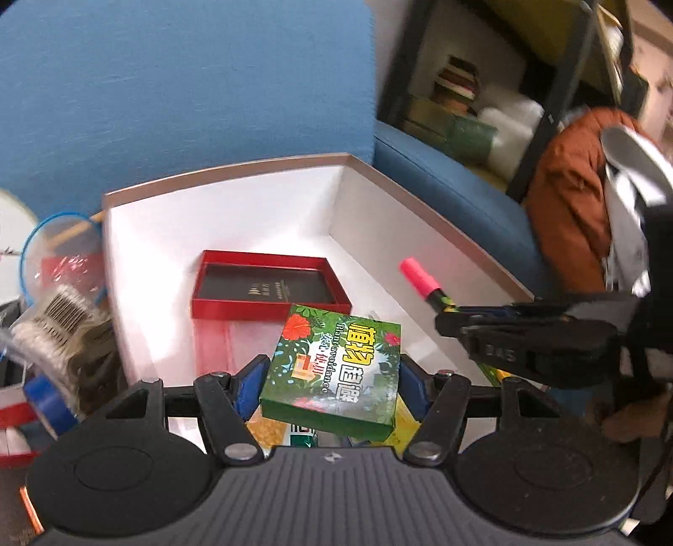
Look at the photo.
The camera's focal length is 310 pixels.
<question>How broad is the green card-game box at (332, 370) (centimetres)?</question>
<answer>Close to 5.7 cm.</answer>
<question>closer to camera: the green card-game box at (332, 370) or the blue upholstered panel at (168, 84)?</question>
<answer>The green card-game box is nearer the lens.</answer>
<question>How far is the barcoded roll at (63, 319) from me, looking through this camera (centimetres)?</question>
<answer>Looks like 17.2 cm.</answer>
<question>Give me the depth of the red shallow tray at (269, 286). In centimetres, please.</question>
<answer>The depth is 30.2 cm.</answer>
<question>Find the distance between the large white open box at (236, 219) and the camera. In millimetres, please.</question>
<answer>It's 306 mm away.</answer>
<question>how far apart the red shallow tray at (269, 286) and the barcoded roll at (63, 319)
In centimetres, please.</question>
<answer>About 19.5 cm, straight-line.</answer>
